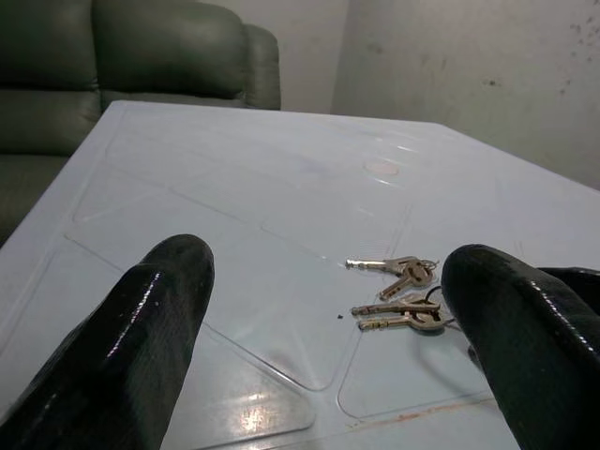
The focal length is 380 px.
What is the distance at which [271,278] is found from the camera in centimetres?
25.4

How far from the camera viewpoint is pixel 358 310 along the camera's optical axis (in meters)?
0.232

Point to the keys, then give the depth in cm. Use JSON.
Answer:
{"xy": [417, 274], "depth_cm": 27.6}

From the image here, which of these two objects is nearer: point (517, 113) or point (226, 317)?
point (226, 317)

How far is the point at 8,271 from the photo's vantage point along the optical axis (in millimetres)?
227

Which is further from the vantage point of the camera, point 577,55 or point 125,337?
point 577,55

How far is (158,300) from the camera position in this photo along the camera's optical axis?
0.226 ft

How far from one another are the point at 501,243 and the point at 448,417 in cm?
22.8

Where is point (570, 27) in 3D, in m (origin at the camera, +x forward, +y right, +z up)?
(0.897, 0.618, 0.458)

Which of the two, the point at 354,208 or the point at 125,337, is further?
the point at 354,208

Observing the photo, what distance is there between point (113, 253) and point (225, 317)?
10.1 cm

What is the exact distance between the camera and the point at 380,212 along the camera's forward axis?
38.9cm

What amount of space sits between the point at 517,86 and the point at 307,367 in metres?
1.095

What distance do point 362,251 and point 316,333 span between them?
0.107 meters

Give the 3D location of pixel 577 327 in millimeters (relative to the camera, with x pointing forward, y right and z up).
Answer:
(63, 45, -17)

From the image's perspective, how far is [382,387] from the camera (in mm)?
182

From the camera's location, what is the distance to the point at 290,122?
0.758 meters

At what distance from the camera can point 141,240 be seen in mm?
279
